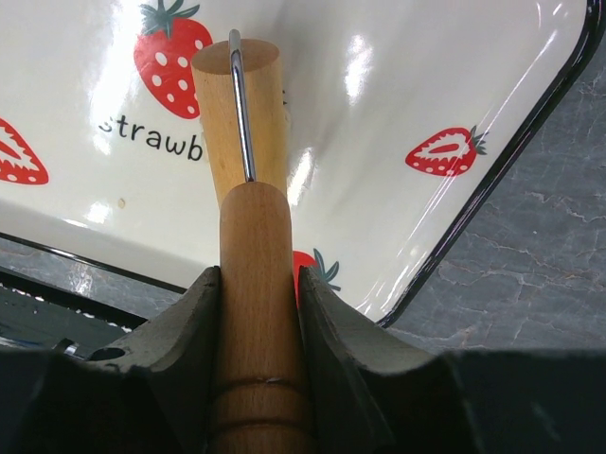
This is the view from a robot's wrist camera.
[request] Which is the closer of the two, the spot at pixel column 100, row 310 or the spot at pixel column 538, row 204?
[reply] The spot at pixel column 538, row 204.
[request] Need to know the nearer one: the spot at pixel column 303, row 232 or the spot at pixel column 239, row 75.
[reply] The spot at pixel column 239, row 75.
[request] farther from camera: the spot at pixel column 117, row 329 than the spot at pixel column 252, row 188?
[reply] Yes.
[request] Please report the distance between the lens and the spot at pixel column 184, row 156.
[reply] Roughly 0.249 m.
